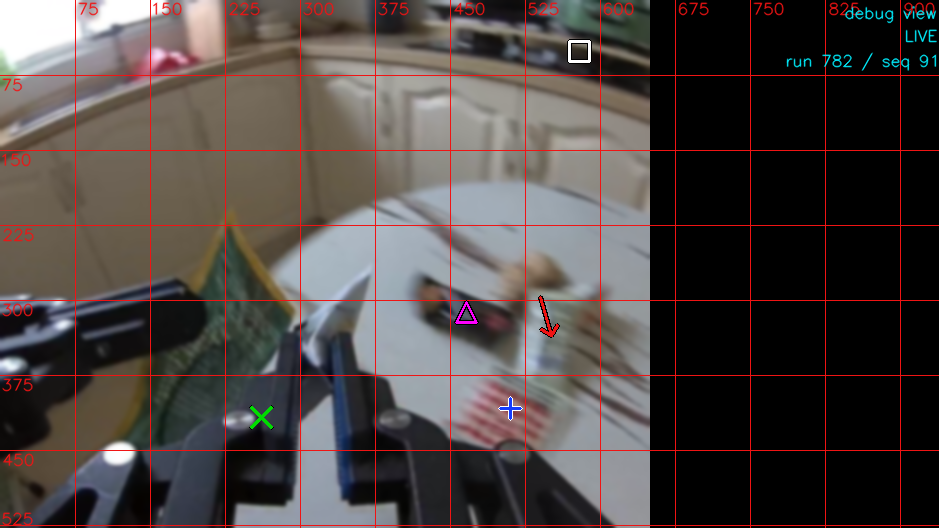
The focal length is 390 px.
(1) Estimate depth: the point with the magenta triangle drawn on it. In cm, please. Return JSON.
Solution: {"answer_cm": 26.5}
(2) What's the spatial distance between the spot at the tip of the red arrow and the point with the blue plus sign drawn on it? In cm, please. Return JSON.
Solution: {"answer_cm": 6.0}
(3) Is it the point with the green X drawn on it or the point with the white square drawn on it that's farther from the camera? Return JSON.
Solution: {"answer": "point with the white square drawn on it"}
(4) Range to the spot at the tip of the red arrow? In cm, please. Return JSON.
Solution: {"answer_cm": 23.2}
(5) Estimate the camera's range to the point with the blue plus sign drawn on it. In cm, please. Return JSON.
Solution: {"answer_cm": 21.2}
